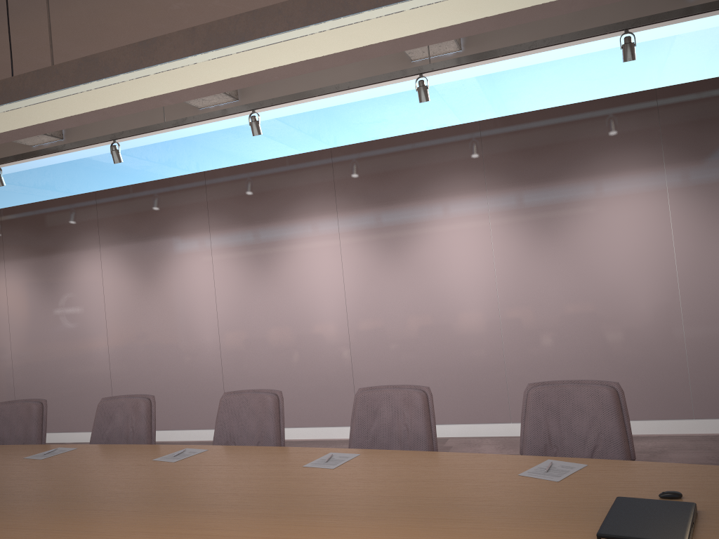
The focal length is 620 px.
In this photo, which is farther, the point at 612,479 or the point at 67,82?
the point at 67,82

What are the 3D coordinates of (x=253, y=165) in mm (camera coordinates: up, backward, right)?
(1146, -6846, -1170)

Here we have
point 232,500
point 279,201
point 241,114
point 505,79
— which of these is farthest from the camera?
point 241,114

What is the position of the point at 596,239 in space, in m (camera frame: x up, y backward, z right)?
(0.27, -5.66, 2.15)

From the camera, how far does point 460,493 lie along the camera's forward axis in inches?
87.9

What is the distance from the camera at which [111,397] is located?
4.32m

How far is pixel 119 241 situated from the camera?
24.5 ft

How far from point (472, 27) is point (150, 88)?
225 cm

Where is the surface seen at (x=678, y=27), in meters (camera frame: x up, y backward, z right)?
(2.23, -5.73, 2.94)

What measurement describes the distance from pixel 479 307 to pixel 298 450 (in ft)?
10.8

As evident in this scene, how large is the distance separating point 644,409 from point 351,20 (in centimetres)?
476

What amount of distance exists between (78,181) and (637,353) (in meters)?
6.89

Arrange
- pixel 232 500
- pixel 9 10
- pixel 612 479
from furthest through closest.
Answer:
pixel 9 10, pixel 232 500, pixel 612 479

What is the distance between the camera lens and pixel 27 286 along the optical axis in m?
7.94

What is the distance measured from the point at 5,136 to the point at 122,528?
4211 millimetres

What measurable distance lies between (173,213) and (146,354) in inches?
66.2

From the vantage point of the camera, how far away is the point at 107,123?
24.7ft

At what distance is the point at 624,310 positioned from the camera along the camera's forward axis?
5.58 m

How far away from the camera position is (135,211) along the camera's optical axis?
738 cm

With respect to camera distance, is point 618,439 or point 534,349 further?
point 534,349

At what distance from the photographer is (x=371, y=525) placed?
2016 millimetres

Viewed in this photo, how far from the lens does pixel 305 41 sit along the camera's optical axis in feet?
7.17

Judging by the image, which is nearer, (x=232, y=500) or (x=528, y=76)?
(x=232, y=500)
